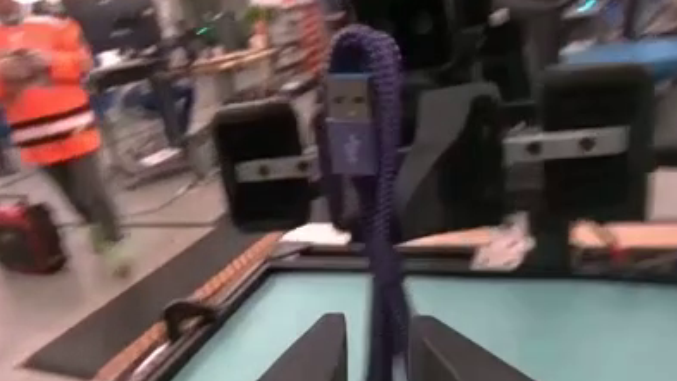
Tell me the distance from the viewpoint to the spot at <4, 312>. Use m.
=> 2.74 m.
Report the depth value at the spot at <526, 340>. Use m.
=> 0.54 m.
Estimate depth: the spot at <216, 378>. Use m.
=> 0.56 m.
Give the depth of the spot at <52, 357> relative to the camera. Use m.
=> 2.26 m.
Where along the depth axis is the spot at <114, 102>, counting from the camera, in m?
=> 4.39 m.
